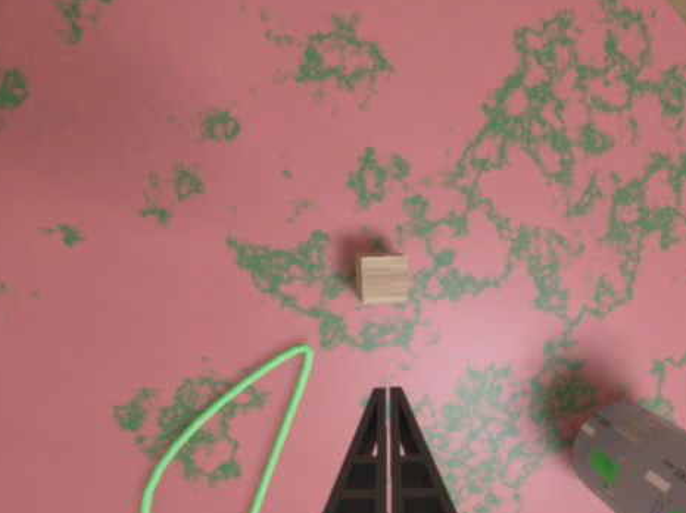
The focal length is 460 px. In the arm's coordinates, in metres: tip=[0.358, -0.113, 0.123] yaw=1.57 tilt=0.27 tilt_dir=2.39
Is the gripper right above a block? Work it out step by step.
Block: at (382, 277)
Spot straight below the gripper: (339, 303)
Gap right in the picture ≈ 0.022 m
Gap up in the picture ≈ 0.019 m
Picture right, in the arm's axes = (cos(yaw), sin(yaw)) = (cos(1.57), sin(1.57)) = (0.001, 1.000)
Picture up, in the arm's axes = (-sin(yaw), cos(yaw)) = (-1.000, 0.001)
Move = gap right × picture right + gap up × picture up = 0.022 × (0.001, 1.000) + 0.019 × (-1.000, 0.001) = (-0.019, 0.022) m
Target = tip + move = (0.358, -0.113) + (-0.019, 0.022) = (0.339, -0.091) m
Length of the move = √((-0.019)² + 0.022²) = 0.029 m
Lined up (within 0.02 m)? 0.029 ≥ 0.02, so no
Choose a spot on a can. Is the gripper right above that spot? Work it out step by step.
Can: at (685, 499)
Spot straight below the gripper: (339, 303)
Gap right in the picture ≈ 0.174 m
Gap up in the picture ≈ -0.098 m
Picture right, in the arm's axes = (cos(yaw), sin(yaw)) = (cos(1.57), sin(1.57)) = (0.001, 1.000)
Picture up, in the arm's axes = (-sin(yaw), cos(yaw)) = (-1.000, 0.001)
Move = gap right × picture right + gap up × picture up = 0.174 × (0.001, 1.000) + (-0.098) × (-1.000, 0.001) = (0.098, 0.174) m
Target = tip + move = (0.358, -0.113) + (0.098, 0.174) = (0.456, 0.061) m
Length of the move = √(0.098² + 0.174²) = 0.200 m
Lined up (within 0.02 m)? 0.200 ≥ 0.02, so no
